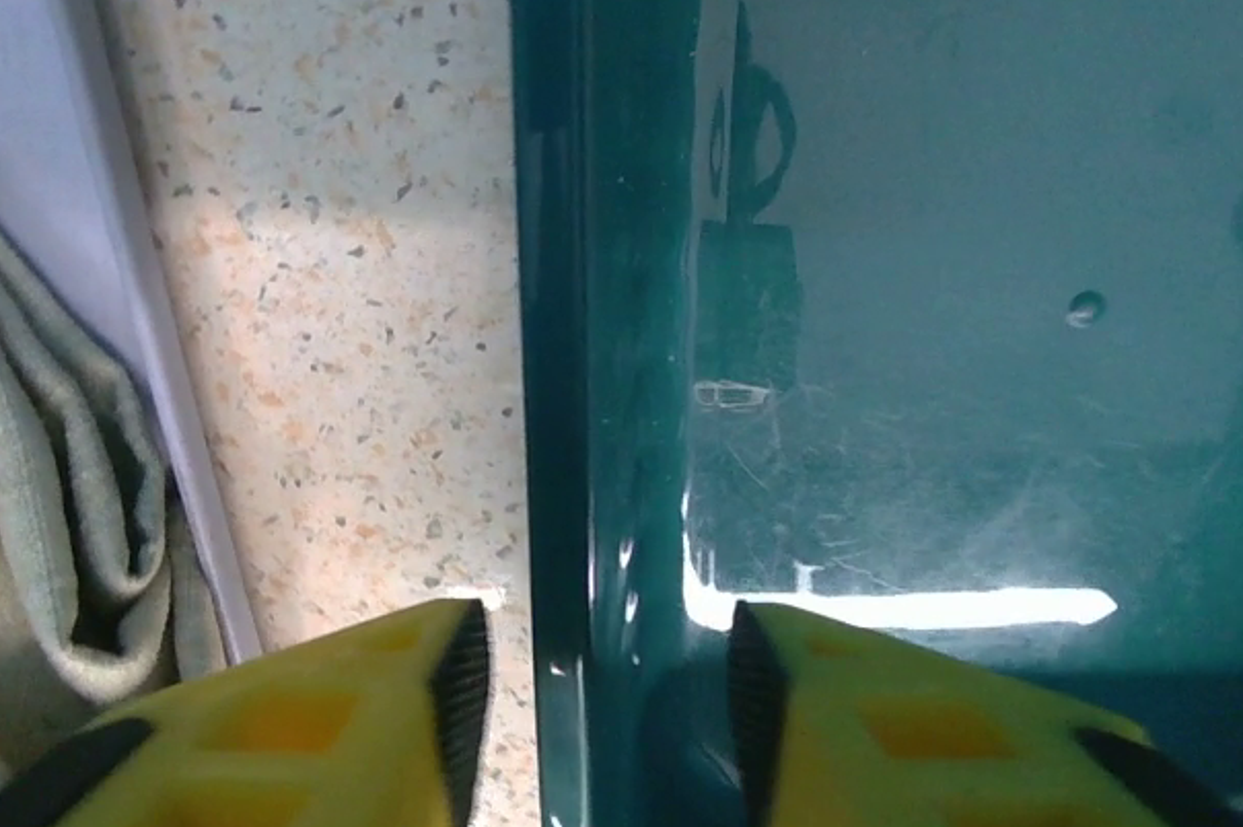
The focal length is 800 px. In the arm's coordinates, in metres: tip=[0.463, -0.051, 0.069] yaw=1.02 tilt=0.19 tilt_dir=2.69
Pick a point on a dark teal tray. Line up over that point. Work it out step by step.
Dark teal tray: pixel (890, 140)
Going straight down, the gripper lands at: (616, 463)
Offset right in the picture ≈ 0.041 m
Offset up in the picture ≈ 0.055 m
Picture right, in the arm's axes = (cos(yaw), sin(yaw)) = (cos(1.02), sin(1.02)) = (0.523, 0.852)
Picture up, in the arm's axes = (-sin(yaw), cos(yaw)) = (-0.852, 0.523)
Move = offset right · picture right + offset up · picture up = 0.041 · (0.523, 0.852) + 0.055 · (-0.852, 0.523) = (-0.025, 0.064) m
Goal = tip + move = (0.463, -0.051) + (-0.025, 0.064) = (0.438, 0.013) m
Length of the move = √((-0.025)² + 0.064²) = 0.069 m
Lined up to begin with (within 0.02 m)? 0.069 ≥ 0.02, so no
